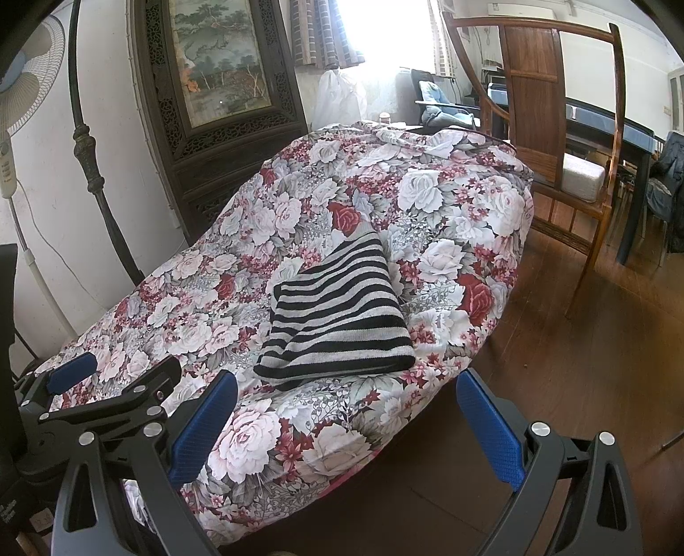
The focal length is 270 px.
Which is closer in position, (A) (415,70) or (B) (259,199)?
(B) (259,199)

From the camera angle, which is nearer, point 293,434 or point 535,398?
point 293,434

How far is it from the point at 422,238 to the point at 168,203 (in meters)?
1.07

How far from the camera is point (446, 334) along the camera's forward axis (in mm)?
329

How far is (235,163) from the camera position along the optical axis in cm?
88.6

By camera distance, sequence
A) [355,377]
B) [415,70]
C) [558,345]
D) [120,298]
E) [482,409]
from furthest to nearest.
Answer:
[415,70] > [120,298] > [558,345] > [355,377] > [482,409]

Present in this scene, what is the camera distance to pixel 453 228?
0.40 meters

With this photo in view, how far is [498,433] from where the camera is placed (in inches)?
2.85

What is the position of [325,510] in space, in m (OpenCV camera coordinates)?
(-0.039, 0.501, 0.424)

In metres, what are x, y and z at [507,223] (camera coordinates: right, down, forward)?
(0.265, -0.091, 0.371)

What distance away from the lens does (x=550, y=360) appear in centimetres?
63.2

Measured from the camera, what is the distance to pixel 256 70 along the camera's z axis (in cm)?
79.5

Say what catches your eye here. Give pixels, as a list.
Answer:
- wood floor (613,330)
- standing fan (18,103)
- wooden chair (564,139)

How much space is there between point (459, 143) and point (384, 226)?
0.22 m

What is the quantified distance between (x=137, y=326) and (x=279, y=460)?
540 millimetres

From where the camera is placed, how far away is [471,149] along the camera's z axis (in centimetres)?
42.0

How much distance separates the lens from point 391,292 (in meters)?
0.36

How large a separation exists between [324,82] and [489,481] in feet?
4.56
